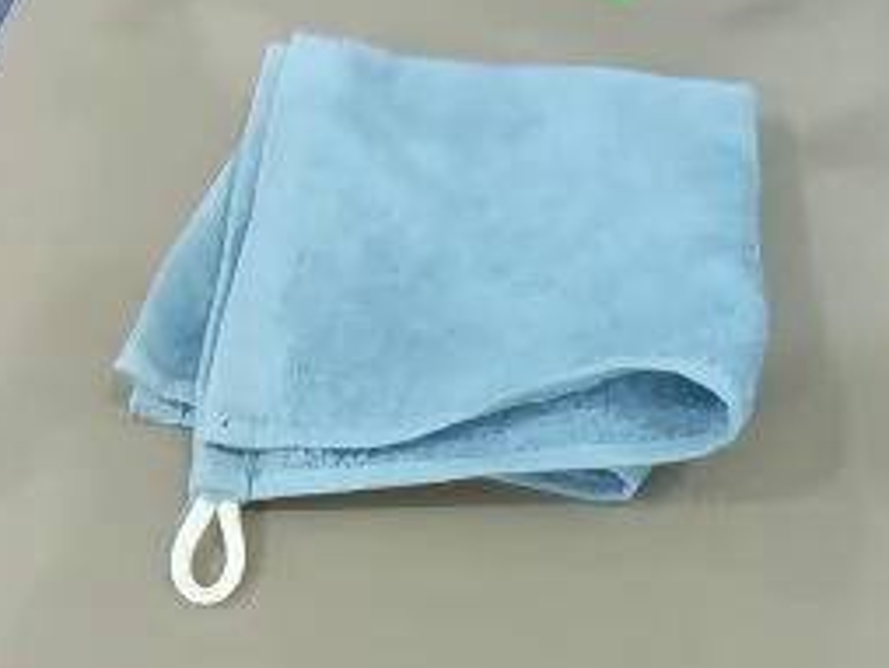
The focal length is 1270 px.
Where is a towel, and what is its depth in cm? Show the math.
Pixel: (470, 292)
Endpoints: (121, 353), (759, 194)
Apparent span = √((759 - 121)² + (353 - 194)²) = 658 px
Real span ≈ 21.8 cm
Distance from the camera = focal length × real span / apparent span = 1270 × 21.8 / 658 = 42.1 cm
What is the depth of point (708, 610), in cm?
35.3
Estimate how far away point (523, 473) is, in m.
0.372
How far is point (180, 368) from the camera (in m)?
0.396
